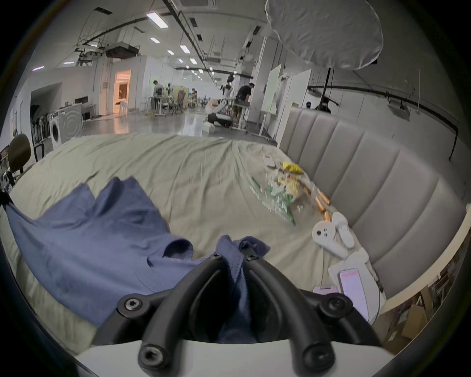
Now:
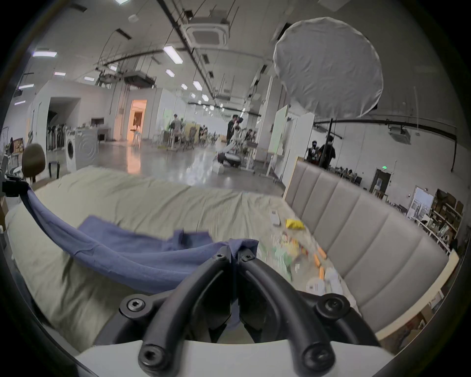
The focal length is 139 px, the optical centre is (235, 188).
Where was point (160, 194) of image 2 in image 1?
[142, 144]
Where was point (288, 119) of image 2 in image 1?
[282, 79]
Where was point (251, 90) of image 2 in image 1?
[243, 52]
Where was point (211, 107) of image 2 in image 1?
[200, 71]
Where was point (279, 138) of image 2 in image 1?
[272, 97]
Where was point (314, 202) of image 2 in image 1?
[312, 145]
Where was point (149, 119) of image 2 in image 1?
[134, 89]
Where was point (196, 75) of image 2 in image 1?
[183, 38]
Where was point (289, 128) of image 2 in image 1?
[283, 88]
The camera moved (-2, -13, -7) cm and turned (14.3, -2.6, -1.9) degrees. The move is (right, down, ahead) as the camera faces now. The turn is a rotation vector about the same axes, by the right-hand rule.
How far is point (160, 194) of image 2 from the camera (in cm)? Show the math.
Match in image 1: (142, 144)
Lens distortion: too large to triangulate
Depth by eye ≈ 78.0 cm
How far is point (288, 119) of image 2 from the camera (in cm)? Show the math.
Match in image 1: (282, 79)
Lens distortion: too large to triangulate
Depth by eye ≈ 365.2 cm
